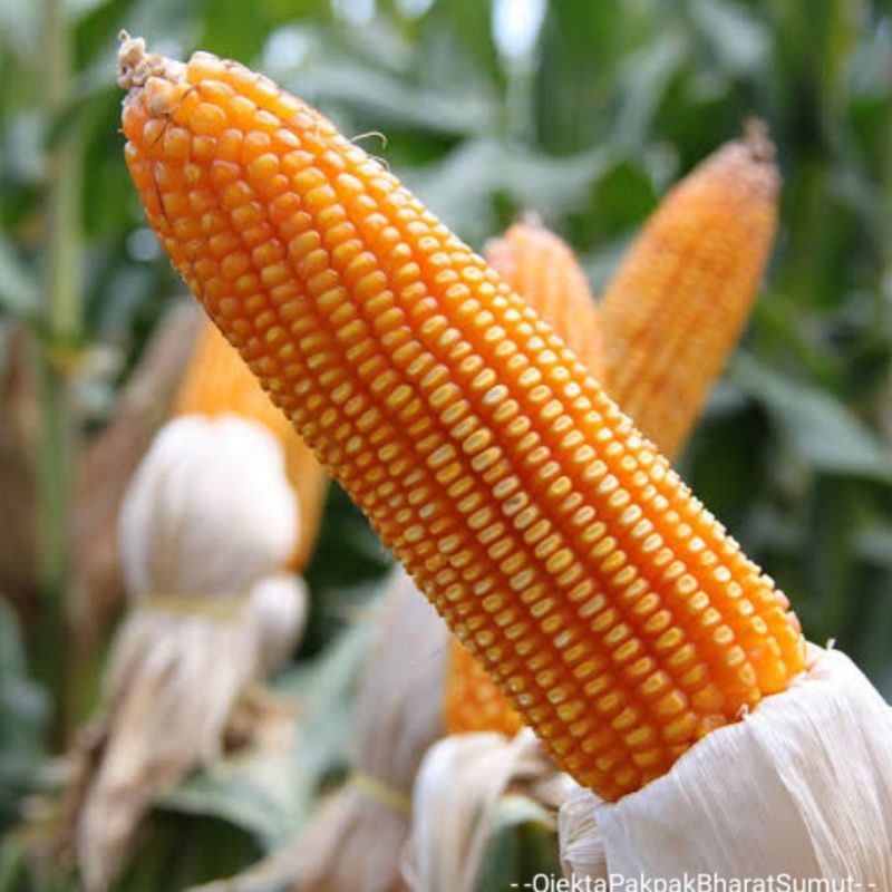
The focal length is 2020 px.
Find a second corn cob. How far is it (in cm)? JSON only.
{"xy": [455, 425], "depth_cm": 39.3}
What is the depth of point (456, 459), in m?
0.394
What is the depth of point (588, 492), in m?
0.396
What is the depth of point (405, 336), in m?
0.390
